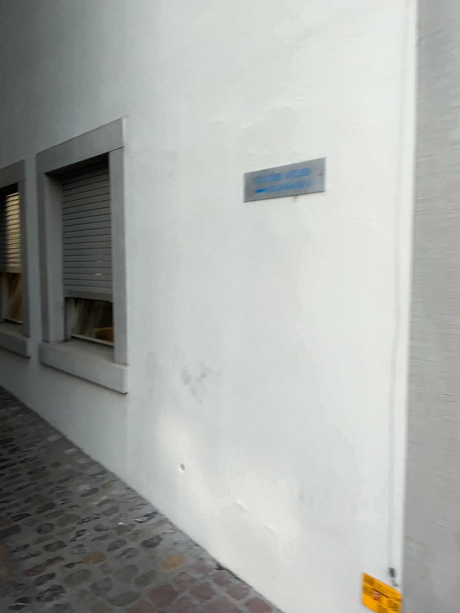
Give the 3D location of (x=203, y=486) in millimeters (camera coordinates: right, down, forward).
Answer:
(-122, 811, 2279)

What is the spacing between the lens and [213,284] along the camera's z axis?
215 centimetres

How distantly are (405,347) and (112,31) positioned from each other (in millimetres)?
2268

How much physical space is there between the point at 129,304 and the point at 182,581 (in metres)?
1.31

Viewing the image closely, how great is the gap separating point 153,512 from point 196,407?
2.18 feet

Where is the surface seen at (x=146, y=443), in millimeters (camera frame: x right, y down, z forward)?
(-438, 715, 2633)

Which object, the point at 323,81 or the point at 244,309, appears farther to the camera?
the point at 244,309

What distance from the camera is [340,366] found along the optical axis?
65.5 inches

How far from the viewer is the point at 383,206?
1.50 meters

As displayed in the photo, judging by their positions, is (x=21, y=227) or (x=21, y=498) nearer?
(x=21, y=498)

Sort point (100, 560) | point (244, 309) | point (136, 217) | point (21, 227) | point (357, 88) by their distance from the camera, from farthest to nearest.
point (21, 227) → point (136, 217) → point (100, 560) → point (244, 309) → point (357, 88)

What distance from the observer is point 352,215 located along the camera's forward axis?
62.6 inches

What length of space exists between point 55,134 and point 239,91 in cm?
178

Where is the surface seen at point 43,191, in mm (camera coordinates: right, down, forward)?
(-1310, -789, 3555)

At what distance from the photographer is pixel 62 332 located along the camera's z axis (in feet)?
11.8

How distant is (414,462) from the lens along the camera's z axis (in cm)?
147

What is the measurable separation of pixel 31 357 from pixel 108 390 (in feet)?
4.03

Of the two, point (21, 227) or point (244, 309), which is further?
point (21, 227)

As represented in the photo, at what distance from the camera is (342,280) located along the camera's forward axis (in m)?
1.64

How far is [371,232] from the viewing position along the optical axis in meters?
1.54

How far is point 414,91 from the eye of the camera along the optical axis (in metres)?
1.41

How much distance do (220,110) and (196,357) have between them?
1.04 metres

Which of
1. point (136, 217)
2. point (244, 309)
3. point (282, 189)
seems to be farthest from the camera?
point (136, 217)
